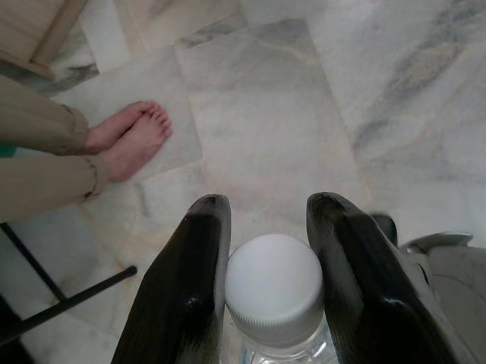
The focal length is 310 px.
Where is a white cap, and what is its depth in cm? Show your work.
Position in the image: (274, 274)
Endpoints: (274, 234), (274, 346)
Size in the image = 346 − 234 = 112 px
Physical size ≈ 2.8 cm
Distance = focal length × physical size / size in the image = 310 × 2.8 / 112 = 7.8 cm
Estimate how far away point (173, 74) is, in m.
0.80
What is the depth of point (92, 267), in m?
0.84
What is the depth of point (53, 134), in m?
0.65
